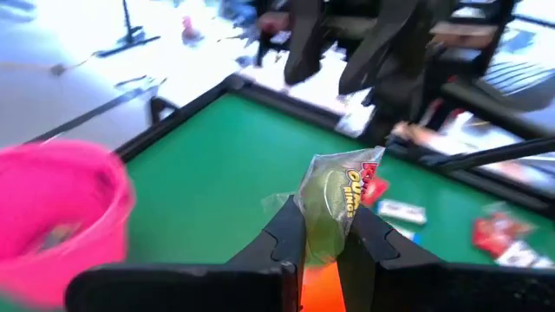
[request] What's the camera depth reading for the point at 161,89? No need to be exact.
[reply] 2.1 m
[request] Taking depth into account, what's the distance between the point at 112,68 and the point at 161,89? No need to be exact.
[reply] 0.5 m
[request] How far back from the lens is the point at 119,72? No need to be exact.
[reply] 2.2 m
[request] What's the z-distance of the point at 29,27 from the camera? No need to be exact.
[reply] 2.5 m
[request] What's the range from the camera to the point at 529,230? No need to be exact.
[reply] 0.5 m
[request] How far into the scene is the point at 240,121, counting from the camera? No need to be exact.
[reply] 0.6 m
